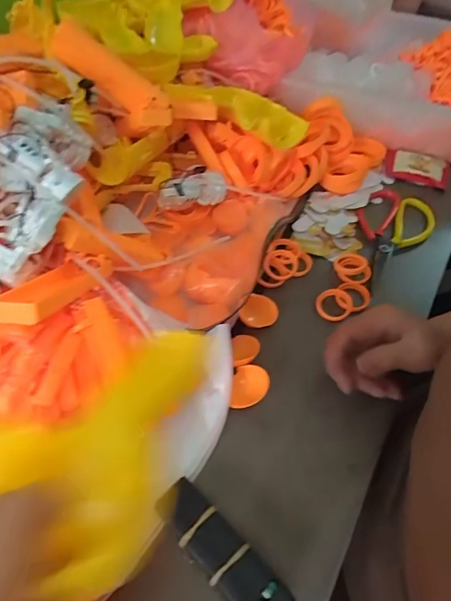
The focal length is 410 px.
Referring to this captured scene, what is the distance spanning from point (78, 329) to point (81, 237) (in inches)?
2.89

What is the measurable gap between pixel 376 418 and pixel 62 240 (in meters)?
0.302

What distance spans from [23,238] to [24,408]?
0.122 m

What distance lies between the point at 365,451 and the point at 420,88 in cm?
48.5

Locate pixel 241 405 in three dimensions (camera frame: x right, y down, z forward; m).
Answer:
(0.014, 0.091, 0.352)

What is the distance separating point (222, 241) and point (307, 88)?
0.909 ft

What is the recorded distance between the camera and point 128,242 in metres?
0.393

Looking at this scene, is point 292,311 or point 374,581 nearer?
point 374,581

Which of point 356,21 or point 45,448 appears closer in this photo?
point 45,448

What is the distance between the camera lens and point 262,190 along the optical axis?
0.503 m

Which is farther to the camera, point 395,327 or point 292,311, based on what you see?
point 292,311

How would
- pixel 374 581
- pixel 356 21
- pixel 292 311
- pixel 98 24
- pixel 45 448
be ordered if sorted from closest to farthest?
pixel 45 448, pixel 374 581, pixel 292 311, pixel 98 24, pixel 356 21

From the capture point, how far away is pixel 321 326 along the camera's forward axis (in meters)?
0.409

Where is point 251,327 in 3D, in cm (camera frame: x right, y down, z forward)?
(2.5, 2.7, 40.1)

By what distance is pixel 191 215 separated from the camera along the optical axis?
0.471 meters

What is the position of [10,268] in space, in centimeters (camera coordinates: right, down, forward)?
(-14.9, -2.3, 28.4)

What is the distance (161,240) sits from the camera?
44.3 centimetres

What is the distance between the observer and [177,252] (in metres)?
0.432

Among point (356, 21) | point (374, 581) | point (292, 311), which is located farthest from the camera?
point (356, 21)

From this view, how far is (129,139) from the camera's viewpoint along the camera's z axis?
46.2 centimetres

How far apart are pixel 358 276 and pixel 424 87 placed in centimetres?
31.1

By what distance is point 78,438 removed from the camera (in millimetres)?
308

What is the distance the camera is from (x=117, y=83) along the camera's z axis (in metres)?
0.385
